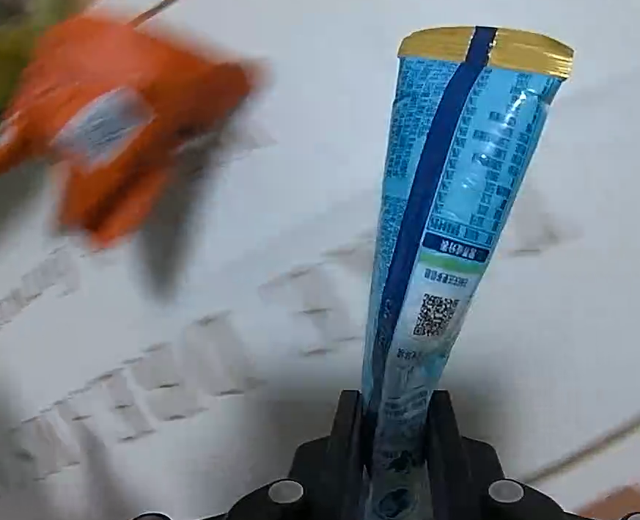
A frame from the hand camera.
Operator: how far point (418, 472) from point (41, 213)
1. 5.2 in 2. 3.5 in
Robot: 1.
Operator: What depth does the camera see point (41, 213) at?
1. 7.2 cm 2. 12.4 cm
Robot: 2.
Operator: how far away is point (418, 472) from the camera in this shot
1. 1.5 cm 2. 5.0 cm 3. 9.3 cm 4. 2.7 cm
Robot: 3.
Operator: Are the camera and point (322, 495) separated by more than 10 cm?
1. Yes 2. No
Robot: 2.
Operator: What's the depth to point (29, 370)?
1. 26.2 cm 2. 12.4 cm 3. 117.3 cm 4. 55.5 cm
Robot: 2.
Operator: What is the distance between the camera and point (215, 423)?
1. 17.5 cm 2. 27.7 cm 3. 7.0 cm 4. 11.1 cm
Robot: 4.
